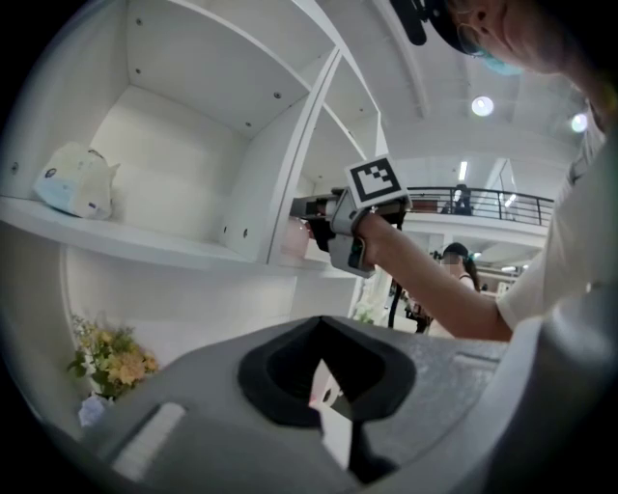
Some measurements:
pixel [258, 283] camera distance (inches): 17.5
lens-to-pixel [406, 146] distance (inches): 120.8
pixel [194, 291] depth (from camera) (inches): 12.0
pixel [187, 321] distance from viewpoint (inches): 11.4
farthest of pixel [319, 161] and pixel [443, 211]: pixel [443, 211]
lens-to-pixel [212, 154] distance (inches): 11.6
